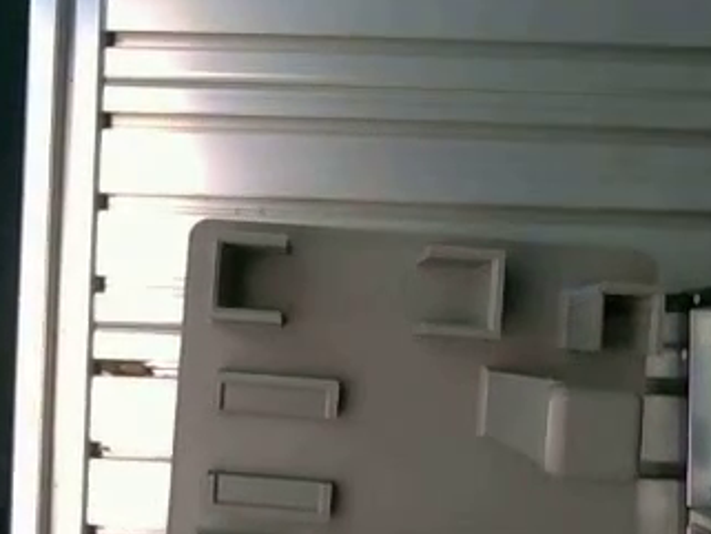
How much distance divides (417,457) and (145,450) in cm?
13.0

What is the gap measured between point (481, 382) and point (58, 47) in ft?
0.846

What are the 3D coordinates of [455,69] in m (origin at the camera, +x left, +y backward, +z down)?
(-0.047, -0.431, -0.094)

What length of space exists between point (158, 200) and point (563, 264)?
0.195m

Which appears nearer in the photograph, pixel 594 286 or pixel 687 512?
pixel 594 286

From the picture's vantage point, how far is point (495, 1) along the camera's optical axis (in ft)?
1.424

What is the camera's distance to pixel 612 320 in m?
0.411

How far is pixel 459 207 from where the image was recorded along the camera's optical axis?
0.426 meters

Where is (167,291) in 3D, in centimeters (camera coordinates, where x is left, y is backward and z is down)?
(9.1, -41.6, 1.2)

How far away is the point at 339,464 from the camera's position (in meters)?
0.407

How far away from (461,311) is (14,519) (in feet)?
0.770

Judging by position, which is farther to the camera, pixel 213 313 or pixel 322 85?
pixel 322 85

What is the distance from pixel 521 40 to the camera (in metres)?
0.434

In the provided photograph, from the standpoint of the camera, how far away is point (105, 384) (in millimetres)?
411

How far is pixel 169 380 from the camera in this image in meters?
0.412

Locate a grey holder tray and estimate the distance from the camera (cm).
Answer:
[390, 406], 41.1 cm

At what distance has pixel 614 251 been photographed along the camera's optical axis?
16.69 inches
